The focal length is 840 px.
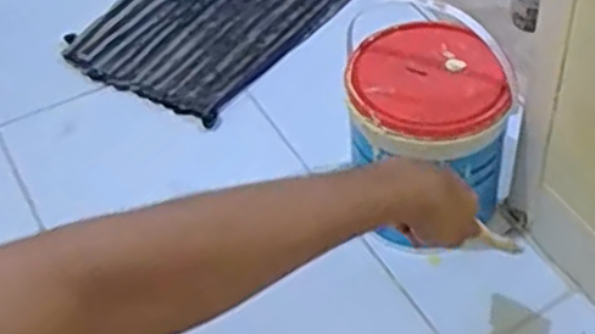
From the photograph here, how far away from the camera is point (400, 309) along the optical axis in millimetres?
874

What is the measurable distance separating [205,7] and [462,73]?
51.9 centimetres

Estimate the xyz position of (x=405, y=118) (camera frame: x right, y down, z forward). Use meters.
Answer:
(0.107, -0.048, 0.829)

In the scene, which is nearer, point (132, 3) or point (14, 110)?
point (14, 110)

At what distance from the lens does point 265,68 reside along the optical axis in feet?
3.841

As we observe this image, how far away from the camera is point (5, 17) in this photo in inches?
50.93

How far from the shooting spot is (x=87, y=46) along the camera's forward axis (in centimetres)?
121.6

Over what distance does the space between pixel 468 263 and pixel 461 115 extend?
17.9 cm

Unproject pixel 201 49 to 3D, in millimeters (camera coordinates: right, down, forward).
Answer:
(-132, -166, 1214)

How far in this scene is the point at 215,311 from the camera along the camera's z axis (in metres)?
0.494

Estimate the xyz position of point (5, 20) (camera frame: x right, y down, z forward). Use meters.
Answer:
(-0.415, -0.213, 1.290)

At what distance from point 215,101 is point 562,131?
19.46 inches

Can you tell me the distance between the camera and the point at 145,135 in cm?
112.0

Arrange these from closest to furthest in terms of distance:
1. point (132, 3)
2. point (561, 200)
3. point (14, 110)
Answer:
1. point (561, 200)
2. point (14, 110)
3. point (132, 3)

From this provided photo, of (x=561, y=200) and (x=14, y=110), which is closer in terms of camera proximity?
(x=561, y=200)

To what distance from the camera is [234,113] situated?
1123 mm

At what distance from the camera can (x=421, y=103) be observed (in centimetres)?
83.4

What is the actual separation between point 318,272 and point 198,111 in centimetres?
34.2

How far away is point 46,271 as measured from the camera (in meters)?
0.407

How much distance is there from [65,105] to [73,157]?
77 millimetres

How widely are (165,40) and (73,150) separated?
0.678 ft

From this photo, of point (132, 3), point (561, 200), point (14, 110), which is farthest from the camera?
point (132, 3)
